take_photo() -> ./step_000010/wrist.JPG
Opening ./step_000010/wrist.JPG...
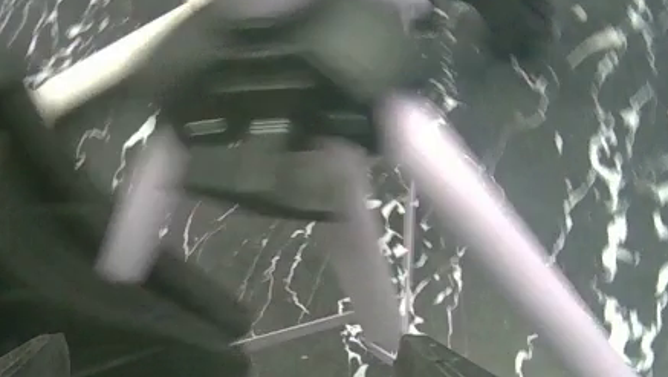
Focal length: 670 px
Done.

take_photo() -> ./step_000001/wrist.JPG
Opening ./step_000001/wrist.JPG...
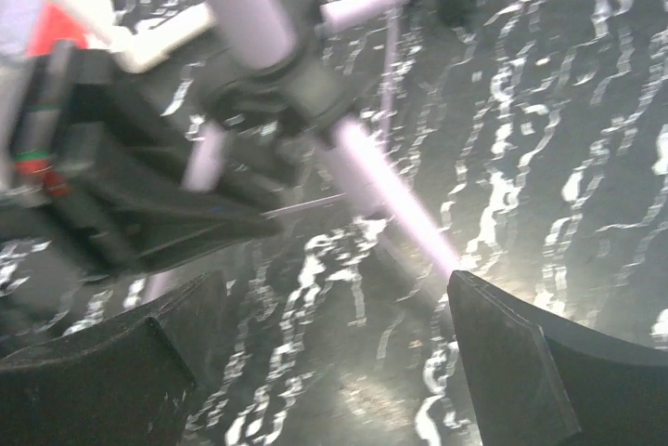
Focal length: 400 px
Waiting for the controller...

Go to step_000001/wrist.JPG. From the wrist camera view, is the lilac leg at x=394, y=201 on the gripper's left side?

No.

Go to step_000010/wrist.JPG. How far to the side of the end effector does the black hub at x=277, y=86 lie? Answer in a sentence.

To line the gripper up with the black hub at x=277, y=86, it needs to move 0.016 m right.

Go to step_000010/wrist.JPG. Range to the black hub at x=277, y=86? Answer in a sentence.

The camera depth at the black hub at x=277, y=86 is 0.130 m.

